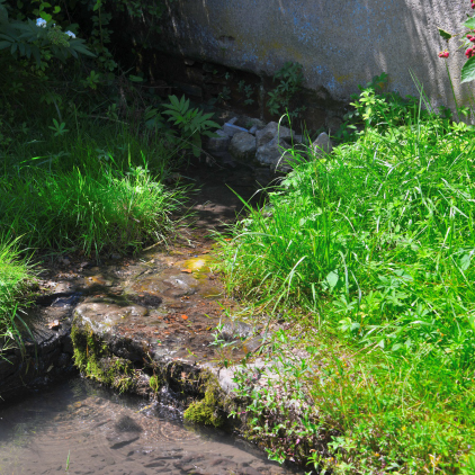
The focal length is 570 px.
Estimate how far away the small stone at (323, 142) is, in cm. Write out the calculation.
Endpoints: (322, 132), (322, 155)
Actual size ≈ 19.0 cm
Apparent size = 155 - 132 = 23 px
Depth = focal length · actual size / apparent size = 570 · 19.0 / 23 = 470.9 cm
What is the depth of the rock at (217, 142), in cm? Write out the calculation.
Endpoints: (206, 141), (230, 141)
Actual size ≈ 21.8 cm
Apparent size = 230 - 206 = 24 px
Depth = focal length · actual size / apparent size = 570 · 21.8 / 24 = 517.8 cm
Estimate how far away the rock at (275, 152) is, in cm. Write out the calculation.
Endpoints: (255, 154), (291, 155)
Actual size ≈ 31.8 cm
Apparent size = √((291 - 255)² + (155 - 154)²) = 36 px
Depth = focal length · actual size / apparent size = 570 · 31.8 / 36 = 503.5 cm
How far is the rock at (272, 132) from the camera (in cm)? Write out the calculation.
Endpoints: (255, 135), (292, 131)
Actual size ≈ 33.7 cm
Apparent size = √((292 - 255)² + (135 - 131)²) = 37 px
Depth = focal length · actual size / apparent size = 570 · 33.7 / 37 = 519.2 cm
